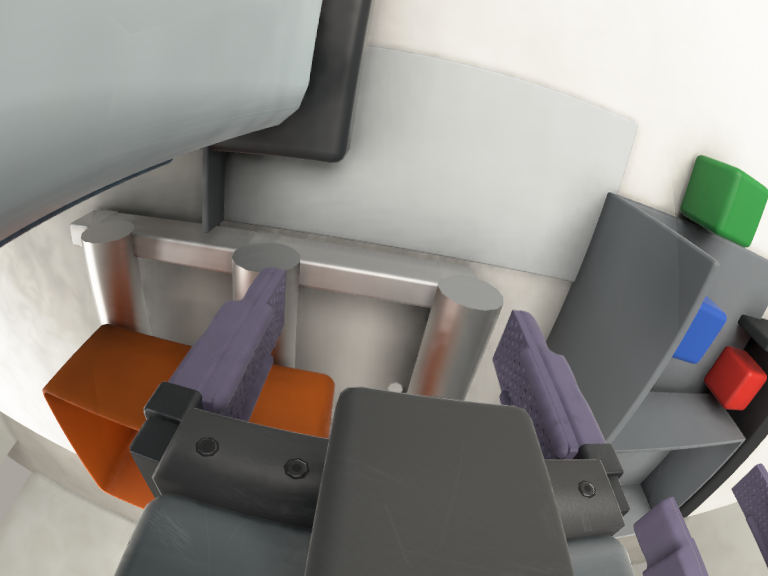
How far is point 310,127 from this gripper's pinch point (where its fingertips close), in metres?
0.12

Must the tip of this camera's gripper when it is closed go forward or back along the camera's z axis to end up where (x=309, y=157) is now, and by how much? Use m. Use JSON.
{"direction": "forward", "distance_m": 0.048}

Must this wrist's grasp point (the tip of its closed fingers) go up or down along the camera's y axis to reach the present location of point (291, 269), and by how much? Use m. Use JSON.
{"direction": "up", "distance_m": 0.024}

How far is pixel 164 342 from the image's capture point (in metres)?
0.23

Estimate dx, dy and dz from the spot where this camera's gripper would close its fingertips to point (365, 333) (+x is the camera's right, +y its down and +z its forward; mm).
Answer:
(-20, 24, 140)

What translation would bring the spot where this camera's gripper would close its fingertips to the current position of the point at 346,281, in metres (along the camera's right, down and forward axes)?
(-0.029, -0.017, 0.078)

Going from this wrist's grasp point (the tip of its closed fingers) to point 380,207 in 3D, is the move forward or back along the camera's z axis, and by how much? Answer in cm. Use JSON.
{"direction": "forward", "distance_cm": 8.5}

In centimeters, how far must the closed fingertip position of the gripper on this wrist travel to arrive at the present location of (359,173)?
11.6

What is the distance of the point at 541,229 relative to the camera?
9.62 inches

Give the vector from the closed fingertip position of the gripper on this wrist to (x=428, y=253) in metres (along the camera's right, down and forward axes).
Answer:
(0.026, -0.037, 0.101)

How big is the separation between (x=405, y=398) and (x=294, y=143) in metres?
0.18

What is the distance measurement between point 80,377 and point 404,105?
269 mm

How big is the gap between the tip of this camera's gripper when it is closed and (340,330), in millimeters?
146

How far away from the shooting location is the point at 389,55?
19.5 centimetres

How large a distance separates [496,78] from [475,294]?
0.447 feet

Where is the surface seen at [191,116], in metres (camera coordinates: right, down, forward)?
(-0.045, -0.040, 0.073)

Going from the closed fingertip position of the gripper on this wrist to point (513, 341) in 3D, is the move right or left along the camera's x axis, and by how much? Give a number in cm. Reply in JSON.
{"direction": "right", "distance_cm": 4.7}

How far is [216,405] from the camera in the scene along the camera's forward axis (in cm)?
8.5

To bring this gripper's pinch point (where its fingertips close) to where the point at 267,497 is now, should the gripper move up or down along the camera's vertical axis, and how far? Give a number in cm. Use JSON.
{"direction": "down", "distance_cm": 2.3}

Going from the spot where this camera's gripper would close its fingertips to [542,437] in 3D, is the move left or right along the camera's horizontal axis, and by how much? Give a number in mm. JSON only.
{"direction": "right", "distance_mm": 45}
